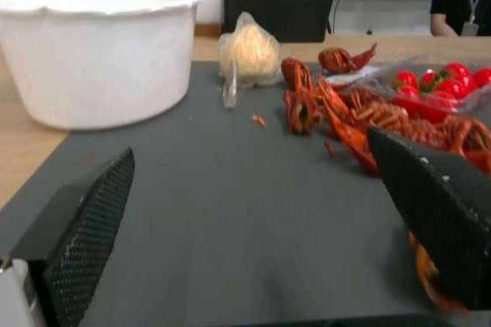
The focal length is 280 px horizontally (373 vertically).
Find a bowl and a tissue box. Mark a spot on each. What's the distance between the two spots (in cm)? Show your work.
Bowl: pixel (97, 56), depth ≈ 24.2 cm
Tissue box: pixel (295, 17), depth ≈ 60.0 cm
Gap in the image plane ≈ 29.2 cm
Depth gap = 60.0 − 24.2 = 35.8 cm
Straight-line distance = √(gap in the image plane² + depth gap²) = √(29.2² + 35.8²) = 46.2 cm
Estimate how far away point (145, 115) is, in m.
0.291
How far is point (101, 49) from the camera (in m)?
0.239
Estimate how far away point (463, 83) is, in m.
0.318
